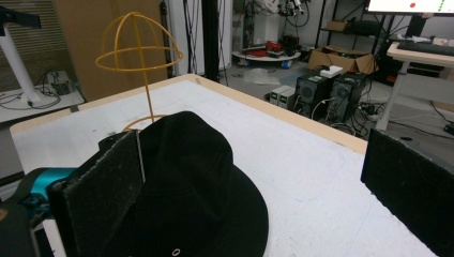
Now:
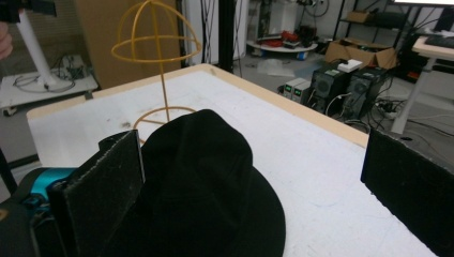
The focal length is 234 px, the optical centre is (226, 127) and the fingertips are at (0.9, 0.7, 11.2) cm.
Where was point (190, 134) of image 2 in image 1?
[170, 134]
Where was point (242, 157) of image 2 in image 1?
[222, 155]
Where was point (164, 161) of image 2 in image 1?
[147, 161]
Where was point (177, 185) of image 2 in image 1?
[158, 181]
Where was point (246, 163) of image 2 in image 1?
[226, 160]
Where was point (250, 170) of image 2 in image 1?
[230, 167]
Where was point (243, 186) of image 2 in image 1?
[223, 181]
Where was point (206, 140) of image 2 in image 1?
[186, 140]
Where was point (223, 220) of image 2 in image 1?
[204, 212]
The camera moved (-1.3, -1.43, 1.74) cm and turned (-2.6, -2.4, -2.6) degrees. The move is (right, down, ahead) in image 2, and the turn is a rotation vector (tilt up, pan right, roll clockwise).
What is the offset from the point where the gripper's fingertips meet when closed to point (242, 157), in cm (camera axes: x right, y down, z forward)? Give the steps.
In image 1: (222, 155)
Lens distortion: small
Without the rotation = (222, 155) rotated by (2.6, 2.4, 2.6) degrees = (231, 144)
Disparity in y = 144 - 157 = -13 px
Pixels from centre = 144 - 127 = 17 px
Depth = (focal length * move down - pixels from centre * move ahead) / disparity = (234 * (-1.43) - 17 * 1.74) / (-13) = (-334.62 - 29.58) / (-13) = -364.2 / (-13) = 28.0 cm
Right of the camera = (x - centre x) * depth / focal length = (242 - 226) * 28.0 / 234 = 1.9 cm
Down from the camera = (y - centre y) * depth / focal length = (157 - 127) * 28.0 / 234 = 3.6 cm
Offset = (right, down, depth) - fingertips = (1.9, 3.6, 28.0) - (0.9, 0.7, 11.2) = (1.0, 2.9, 16.8) cm
Between the fingers? no
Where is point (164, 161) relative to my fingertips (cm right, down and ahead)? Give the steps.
In image 1: (147, 161)
Lens distortion: small
Without the rotation = (147, 161) rotated by (2.6, 2.4, 2.6) degrees = (157, 147)
Disparity in y = 147 - 161 = -14 px
Pixels from centre = 147 - 127 = 20 px
Depth = (focal length * move down - pixels from centre * move ahead) / disparity = (234 * (-1.43) - 20 * 1.74) / (-14) = (-334.62 - 34.8) / (-14) = -369.42 / (-14) = 26.4 cm
Right of the camera = (x - centre x) * depth / focal length = (164 - 226) * 26.4 / 234 = -7.0 cm
Down from the camera = (y - centre y) * depth / focal length = (161 - 127) * 26.4 / 234 = 3.8 cm
Offset = (right, down, depth) - fingertips = (-7.0, 3.8, 26.4) - (0.9, 0.7, 11.2) = (-7.9, 3.1, 15.2) cm
Between the fingers? no
